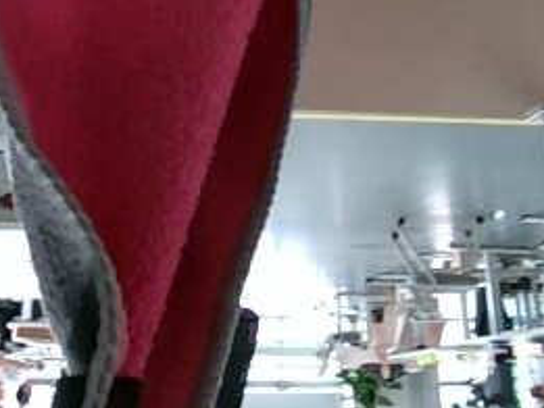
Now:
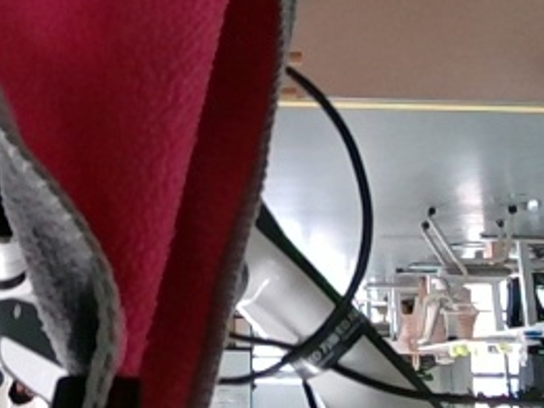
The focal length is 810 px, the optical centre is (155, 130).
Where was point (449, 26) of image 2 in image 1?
[419, 42]
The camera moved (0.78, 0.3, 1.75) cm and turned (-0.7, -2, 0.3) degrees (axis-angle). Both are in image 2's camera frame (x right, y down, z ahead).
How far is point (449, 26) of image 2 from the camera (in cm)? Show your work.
In image 1: (419, 42)
Lens distortion: small
Corrected for the turn = (419, 42) rotated by (0.7, 2, -0.3) degrees = (451, 29)
Shift in y = 29 − 26 = 3 px, too small to triangulate
Depth ≈ 104.7 cm
